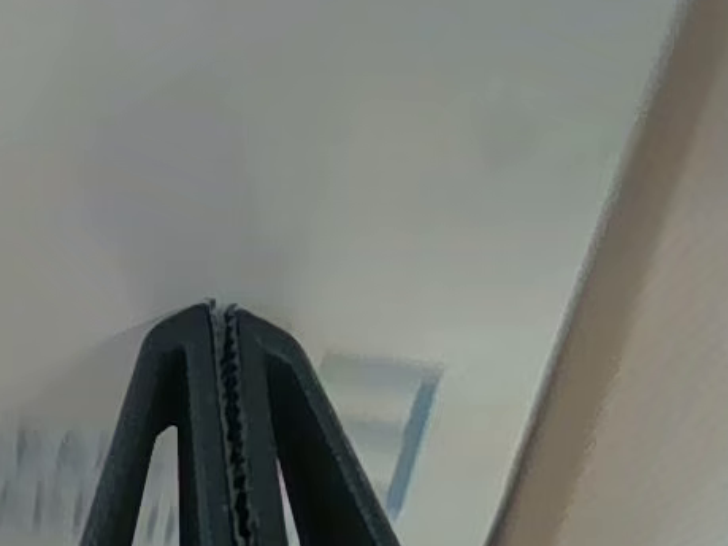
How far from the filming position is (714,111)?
0.14 m

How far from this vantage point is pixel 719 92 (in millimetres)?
136

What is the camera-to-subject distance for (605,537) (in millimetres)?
160

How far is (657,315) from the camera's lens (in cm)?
14.7

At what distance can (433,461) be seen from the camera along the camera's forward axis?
14.9cm

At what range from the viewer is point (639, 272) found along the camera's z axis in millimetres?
146

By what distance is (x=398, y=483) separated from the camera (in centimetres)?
14.8

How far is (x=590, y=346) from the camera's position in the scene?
0.506 ft

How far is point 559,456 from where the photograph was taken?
161 millimetres
